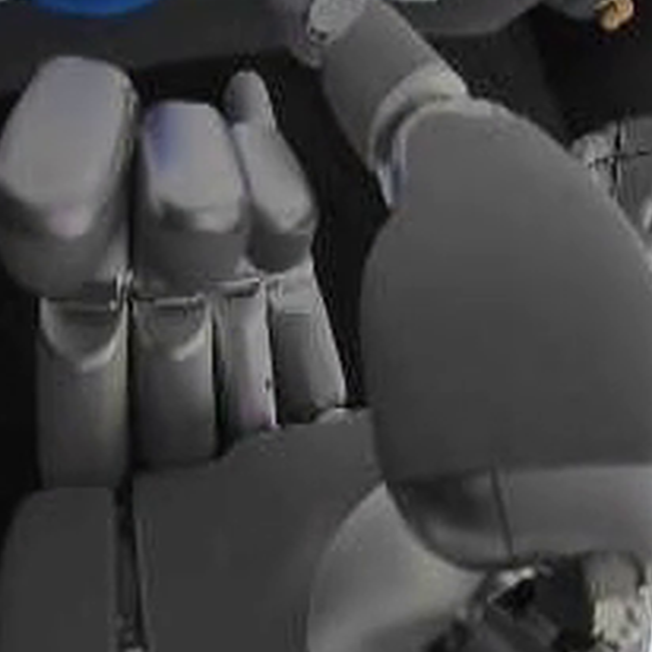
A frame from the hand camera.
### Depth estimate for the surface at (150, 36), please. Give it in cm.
I'd estimate 17.1 cm.

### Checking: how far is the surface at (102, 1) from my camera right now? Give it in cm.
Somewhere near 10.1 cm.

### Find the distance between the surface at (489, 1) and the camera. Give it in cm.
Roughly 40.9 cm from the viewpoint.

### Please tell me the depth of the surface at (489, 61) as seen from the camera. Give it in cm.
155.9 cm from the camera.

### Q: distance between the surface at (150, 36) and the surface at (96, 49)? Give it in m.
That's roughly 0.027 m.

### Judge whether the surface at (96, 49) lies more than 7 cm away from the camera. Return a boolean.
True

